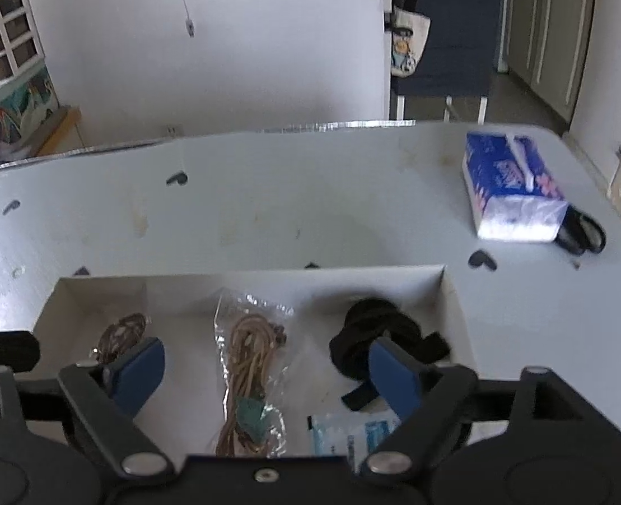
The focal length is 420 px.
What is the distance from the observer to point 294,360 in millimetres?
307

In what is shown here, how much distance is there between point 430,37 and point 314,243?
114.7 cm

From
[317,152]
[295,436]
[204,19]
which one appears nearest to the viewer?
[295,436]

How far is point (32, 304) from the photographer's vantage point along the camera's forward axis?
1.169 feet

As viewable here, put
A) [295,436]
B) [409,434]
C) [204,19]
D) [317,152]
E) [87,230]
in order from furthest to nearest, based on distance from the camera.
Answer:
[204,19], [317,152], [87,230], [295,436], [409,434]

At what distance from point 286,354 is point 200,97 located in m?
1.210

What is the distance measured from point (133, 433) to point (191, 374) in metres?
0.253

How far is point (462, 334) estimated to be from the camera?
268 millimetres

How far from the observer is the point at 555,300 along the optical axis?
32.9 centimetres

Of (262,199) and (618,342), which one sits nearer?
(618,342)

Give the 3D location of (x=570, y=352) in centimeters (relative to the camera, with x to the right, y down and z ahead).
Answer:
(21.9, 8.3, 29.1)

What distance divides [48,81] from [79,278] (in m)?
1.286

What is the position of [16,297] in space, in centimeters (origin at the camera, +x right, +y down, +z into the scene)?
(-31.2, 5.1, 36.3)

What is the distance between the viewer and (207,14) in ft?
3.608

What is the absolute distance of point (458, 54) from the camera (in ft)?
4.136

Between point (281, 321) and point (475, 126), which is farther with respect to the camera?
point (475, 126)

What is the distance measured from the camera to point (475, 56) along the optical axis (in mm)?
1269

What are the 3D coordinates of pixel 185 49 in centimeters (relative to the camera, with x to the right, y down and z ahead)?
(-39.0, -65.1, 117.5)

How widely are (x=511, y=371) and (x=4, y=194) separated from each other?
0.677m

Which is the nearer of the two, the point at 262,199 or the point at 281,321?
the point at 281,321

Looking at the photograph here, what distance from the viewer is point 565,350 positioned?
29.4cm

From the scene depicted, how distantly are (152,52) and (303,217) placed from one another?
108.8 centimetres

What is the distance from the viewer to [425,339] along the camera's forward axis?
0.964 feet
